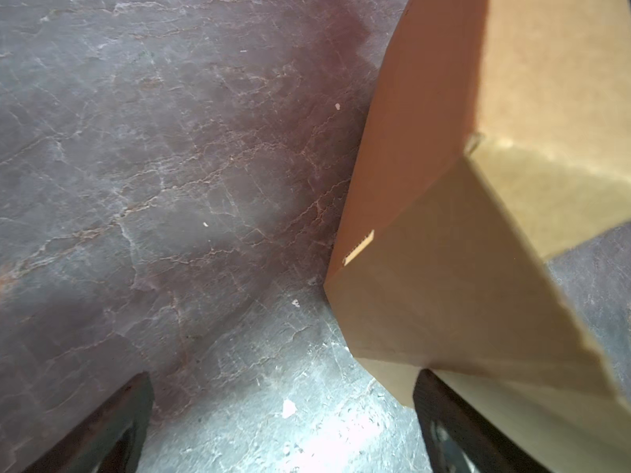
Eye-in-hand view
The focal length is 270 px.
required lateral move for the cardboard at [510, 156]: Right.
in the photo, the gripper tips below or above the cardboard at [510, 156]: Below.
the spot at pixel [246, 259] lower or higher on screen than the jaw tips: Higher.
